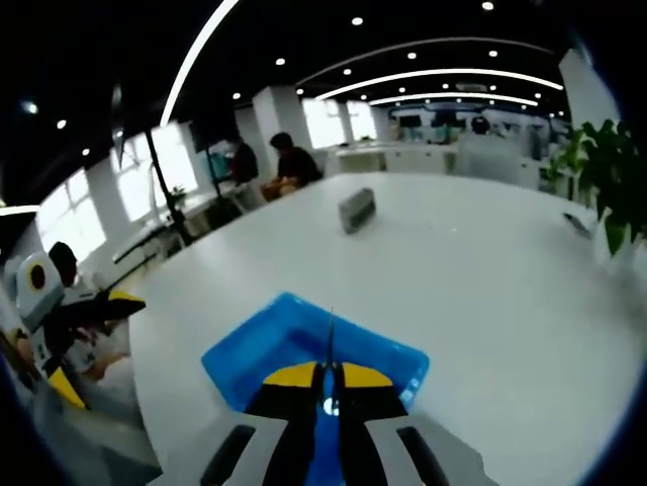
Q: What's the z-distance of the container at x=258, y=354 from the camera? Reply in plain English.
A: Roughly 21.3cm from the viewpoint.
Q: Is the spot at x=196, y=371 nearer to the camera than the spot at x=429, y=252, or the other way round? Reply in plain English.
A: It looks like the spot at x=196, y=371 is nearer.
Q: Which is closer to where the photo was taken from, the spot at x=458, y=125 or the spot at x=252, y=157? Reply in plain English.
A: The spot at x=252, y=157 is in front.
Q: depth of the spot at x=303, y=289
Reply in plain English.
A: The depth is 32.6cm.
